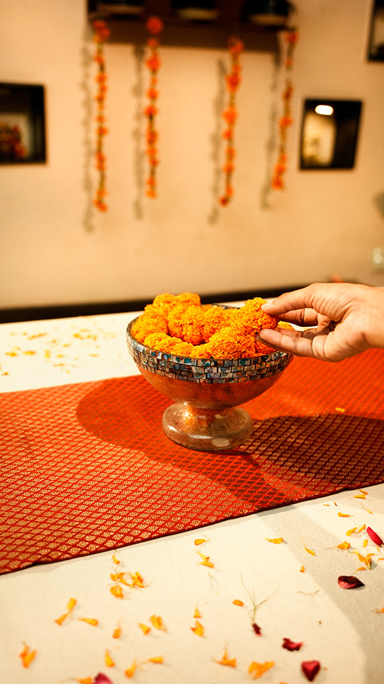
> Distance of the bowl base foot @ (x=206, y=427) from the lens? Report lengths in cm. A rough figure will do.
approx. 107 cm
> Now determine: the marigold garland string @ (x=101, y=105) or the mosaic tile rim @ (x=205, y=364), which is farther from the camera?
the marigold garland string
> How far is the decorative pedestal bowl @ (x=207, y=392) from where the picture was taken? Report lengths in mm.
approx. 1003 mm
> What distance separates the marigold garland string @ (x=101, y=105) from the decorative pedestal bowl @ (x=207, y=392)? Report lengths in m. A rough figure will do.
approx. 2.02 m
